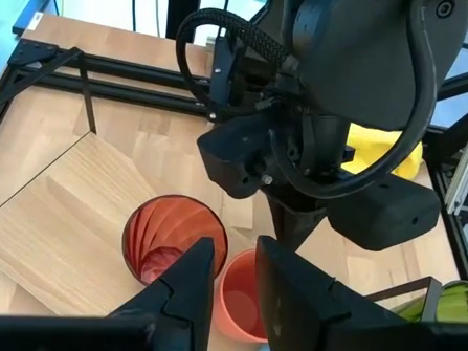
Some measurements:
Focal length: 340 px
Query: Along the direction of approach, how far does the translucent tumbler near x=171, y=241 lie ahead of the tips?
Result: approx. 241 mm
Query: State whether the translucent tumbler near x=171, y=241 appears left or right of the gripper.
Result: left
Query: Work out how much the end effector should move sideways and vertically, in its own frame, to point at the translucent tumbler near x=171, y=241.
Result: left: 49 mm, down: 125 mm
